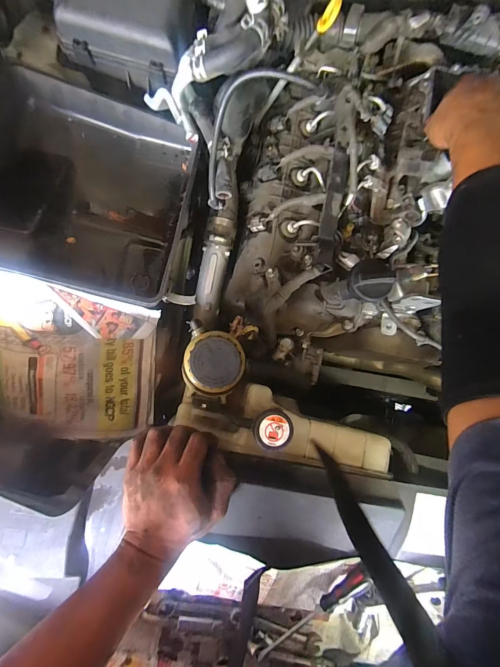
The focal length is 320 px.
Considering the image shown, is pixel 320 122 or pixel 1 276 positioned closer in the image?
pixel 1 276

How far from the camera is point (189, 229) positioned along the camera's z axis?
640mm

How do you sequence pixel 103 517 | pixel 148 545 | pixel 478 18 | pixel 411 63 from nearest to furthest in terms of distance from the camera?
pixel 148 545
pixel 103 517
pixel 478 18
pixel 411 63

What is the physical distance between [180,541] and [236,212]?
1.639 ft

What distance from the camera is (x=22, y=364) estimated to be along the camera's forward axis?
0.514 meters

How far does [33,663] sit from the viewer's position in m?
0.273

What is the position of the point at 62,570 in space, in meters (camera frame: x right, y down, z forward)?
(-0.231, 0.292, 0.399)

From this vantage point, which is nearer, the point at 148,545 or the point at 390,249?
the point at 148,545

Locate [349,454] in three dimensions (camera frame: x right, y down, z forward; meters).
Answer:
(0.132, 0.161, 0.431)

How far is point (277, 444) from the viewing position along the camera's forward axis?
1.288 ft

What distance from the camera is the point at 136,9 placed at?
45.1cm

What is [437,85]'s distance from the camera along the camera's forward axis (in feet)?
1.797

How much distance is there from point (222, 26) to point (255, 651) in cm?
85.9

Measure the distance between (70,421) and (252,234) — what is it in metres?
0.480

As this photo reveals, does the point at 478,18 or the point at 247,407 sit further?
the point at 478,18

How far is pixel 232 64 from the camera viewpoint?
416 mm

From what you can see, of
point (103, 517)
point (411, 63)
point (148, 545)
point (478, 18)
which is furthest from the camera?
point (411, 63)

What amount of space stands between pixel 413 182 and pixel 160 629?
835 millimetres

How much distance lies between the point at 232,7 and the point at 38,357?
574mm

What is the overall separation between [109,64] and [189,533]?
679 mm

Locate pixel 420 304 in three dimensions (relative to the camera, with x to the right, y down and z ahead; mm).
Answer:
(230, -39, 439)

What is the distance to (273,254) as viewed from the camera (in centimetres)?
55.6

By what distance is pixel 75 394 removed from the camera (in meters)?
0.568
